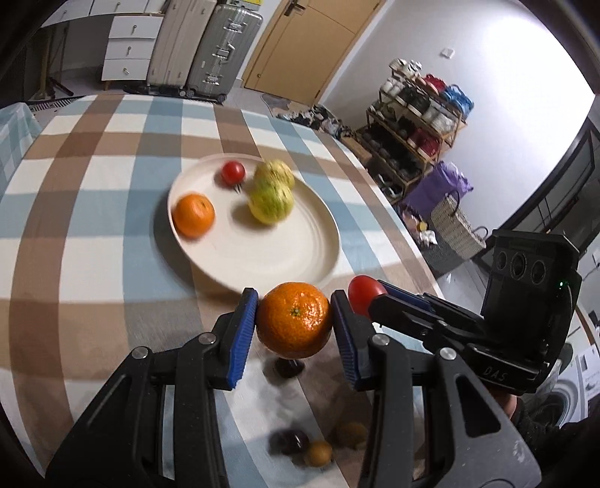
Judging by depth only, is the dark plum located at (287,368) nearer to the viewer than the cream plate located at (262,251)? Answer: yes
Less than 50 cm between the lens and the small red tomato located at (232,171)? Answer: yes
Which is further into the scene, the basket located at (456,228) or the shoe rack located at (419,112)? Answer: shoe rack
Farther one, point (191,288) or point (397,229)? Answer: point (397,229)
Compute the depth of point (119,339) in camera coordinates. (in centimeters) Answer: 12.5
